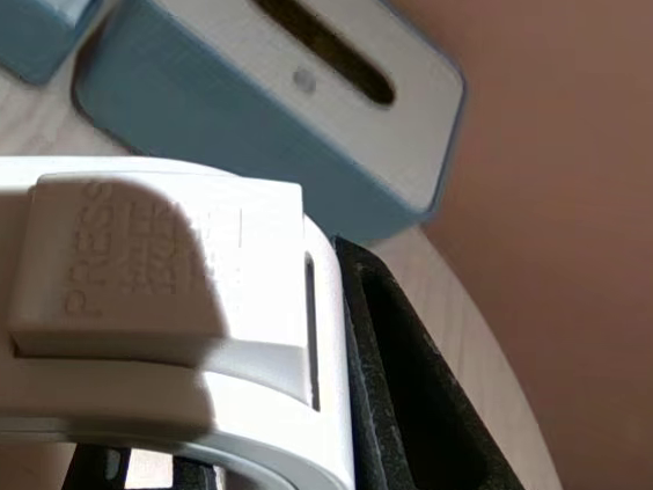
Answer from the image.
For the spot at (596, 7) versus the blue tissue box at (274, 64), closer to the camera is the blue tissue box at (274, 64).
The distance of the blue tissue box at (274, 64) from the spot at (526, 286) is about 31cm.
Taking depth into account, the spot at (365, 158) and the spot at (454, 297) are 18cm apart.
